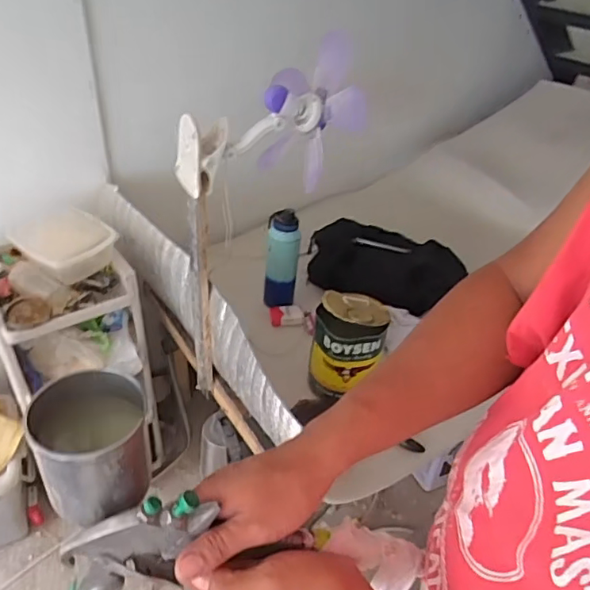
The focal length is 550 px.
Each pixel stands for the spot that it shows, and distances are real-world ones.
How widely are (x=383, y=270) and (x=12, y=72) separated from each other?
107.0cm

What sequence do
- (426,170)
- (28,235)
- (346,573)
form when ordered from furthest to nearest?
(426,170) > (28,235) > (346,573)

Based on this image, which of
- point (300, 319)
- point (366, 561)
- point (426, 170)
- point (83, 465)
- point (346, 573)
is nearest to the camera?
point (83, 465)

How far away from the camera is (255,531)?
375mm

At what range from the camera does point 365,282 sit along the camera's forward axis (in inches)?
61.67

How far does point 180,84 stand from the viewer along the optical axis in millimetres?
1653

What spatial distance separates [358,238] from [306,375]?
1.494 ft

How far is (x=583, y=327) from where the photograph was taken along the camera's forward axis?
30.9 centimetres

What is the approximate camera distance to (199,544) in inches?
14.69

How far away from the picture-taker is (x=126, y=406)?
0.40 metres

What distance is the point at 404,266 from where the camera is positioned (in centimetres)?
158.0

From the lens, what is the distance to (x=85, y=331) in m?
1.38

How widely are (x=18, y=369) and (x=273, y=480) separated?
1.06 meters

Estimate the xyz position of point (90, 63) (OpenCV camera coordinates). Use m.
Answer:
(-0.513, -0.581, 1.372)

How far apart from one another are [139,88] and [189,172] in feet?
2.18

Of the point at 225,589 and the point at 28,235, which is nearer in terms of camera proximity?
the point at 225,589

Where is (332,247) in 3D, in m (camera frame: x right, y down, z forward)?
(0.110, -0.138, 1.593)

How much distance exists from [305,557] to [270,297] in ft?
3.78

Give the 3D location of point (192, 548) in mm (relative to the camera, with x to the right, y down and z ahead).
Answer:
(-70, 173, 372)

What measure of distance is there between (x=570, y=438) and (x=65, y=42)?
1371 millimetres

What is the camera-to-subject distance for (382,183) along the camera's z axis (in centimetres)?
219.0

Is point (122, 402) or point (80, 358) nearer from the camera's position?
point (122, 402)

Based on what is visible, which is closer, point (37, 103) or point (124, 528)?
point (124, 528)
